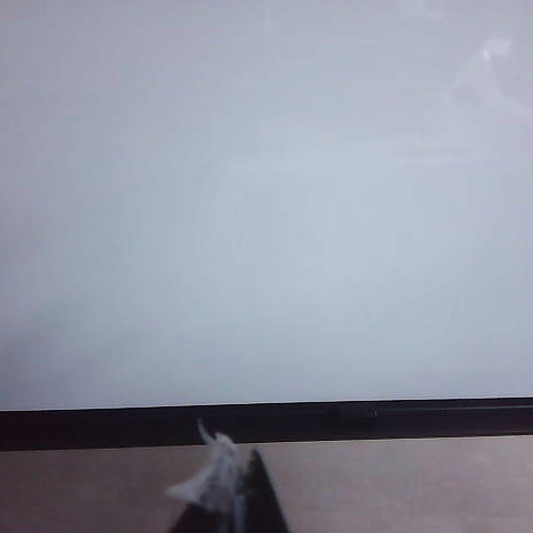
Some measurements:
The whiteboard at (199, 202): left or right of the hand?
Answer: left
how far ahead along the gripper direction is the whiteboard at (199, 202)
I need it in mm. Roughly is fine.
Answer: 248
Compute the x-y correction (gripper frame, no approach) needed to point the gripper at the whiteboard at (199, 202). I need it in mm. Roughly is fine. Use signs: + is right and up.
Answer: [-53, -45]
